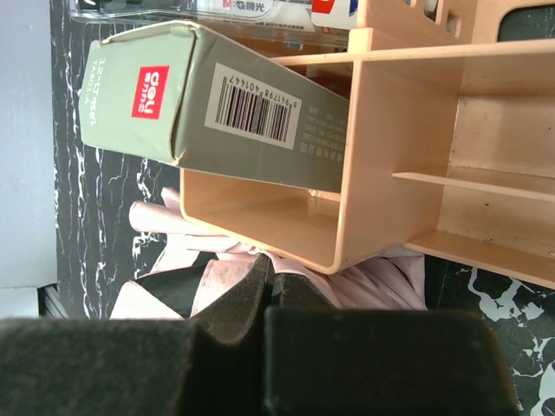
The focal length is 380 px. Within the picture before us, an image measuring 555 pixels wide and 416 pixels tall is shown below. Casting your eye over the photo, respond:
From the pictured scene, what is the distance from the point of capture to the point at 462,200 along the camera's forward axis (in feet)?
0.508

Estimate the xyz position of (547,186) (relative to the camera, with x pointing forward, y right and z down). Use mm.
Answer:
(113, 85, -7)

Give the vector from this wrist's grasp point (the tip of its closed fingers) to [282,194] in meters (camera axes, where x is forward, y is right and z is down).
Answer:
(0.050, 0.003, -0.026)

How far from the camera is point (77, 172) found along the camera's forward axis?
0.490 metres

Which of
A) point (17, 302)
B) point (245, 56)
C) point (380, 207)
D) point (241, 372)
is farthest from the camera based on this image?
point (17, 302)

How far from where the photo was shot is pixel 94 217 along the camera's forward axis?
470 mm

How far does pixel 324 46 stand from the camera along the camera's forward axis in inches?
5.95

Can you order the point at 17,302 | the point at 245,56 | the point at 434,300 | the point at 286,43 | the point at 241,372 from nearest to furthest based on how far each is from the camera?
the point at 241,372 < the point at 245,56 < the point at 286,43 < the point at 434,300 < the point at 17,302

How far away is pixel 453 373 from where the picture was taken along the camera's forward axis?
0.030m

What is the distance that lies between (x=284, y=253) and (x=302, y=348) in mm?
97

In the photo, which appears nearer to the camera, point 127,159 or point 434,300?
point 434,300

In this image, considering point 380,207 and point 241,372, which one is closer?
point 241,372

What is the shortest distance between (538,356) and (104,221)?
43.4cm

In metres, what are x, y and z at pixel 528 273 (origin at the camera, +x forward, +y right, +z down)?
(0.117, 0.082, 0.021)

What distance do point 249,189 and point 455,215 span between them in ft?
0.312

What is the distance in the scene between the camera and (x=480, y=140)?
5.78 inches

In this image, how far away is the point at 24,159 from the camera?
1.886 ft

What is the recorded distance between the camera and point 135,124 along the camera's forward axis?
3.74 inches

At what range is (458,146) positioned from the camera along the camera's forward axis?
0.153m

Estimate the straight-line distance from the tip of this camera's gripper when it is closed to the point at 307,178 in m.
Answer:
0.042

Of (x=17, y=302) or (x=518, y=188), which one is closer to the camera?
(x=518, y=188)

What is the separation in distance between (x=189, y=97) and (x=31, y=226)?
2.126ft

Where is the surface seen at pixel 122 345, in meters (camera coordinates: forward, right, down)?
(0.033, -0.013, 0.012)

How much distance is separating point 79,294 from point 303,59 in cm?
55.0

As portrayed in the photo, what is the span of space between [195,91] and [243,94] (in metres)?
0.014

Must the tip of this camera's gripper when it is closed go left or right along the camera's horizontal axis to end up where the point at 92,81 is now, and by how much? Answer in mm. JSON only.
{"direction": "left", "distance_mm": 54}

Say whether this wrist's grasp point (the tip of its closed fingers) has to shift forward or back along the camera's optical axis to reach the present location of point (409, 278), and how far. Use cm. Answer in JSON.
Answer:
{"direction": "forward", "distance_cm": 3.0}
